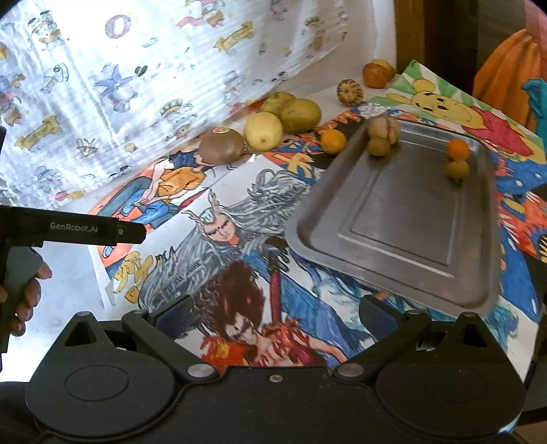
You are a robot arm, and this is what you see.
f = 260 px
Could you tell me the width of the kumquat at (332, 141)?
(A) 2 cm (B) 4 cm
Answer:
B
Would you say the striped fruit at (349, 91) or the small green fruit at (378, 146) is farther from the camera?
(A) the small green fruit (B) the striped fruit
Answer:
B
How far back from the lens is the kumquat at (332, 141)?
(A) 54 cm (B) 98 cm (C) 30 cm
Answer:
C
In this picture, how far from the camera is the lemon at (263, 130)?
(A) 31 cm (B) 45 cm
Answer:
A
